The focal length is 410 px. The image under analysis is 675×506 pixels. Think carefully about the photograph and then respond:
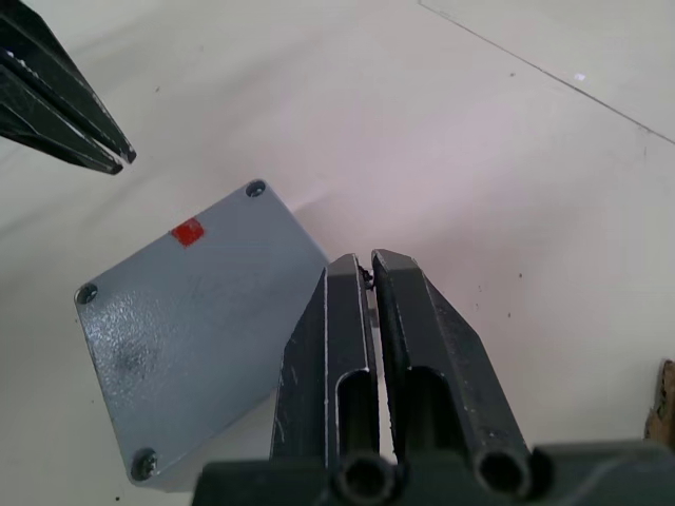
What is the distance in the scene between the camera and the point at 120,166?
0.375 feet

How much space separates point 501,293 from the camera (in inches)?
6.35

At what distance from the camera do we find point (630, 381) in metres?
0.140

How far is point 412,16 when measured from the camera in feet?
0.925

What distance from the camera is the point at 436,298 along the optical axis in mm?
77

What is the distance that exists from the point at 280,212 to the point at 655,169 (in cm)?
17.1

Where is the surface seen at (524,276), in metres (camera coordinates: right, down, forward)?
(0.075, 0.010, 0.164)

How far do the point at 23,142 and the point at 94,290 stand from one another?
0.161 ft

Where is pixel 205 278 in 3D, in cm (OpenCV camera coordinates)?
(-4.1, 0.8, 12.9)

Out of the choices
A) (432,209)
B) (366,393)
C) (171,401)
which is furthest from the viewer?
(432,209)

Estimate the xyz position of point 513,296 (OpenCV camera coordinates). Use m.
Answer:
(0.069, 0.017, 0.160)

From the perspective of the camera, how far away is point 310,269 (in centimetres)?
12.4

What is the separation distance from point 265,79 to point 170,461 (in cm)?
23.0

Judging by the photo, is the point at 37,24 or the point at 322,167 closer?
the point at 37,24

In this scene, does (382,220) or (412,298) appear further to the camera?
(382,220)

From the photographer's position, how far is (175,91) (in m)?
0.274

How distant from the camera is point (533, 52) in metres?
0.244

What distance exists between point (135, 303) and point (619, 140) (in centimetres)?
22.2

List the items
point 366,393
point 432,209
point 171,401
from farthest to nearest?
point 432,209, point 171,401, point 366,393

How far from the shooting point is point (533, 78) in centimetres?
23.0

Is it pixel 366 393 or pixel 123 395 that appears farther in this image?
pixel 123 395

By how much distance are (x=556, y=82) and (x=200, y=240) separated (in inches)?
8.21

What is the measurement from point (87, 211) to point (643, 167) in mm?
284
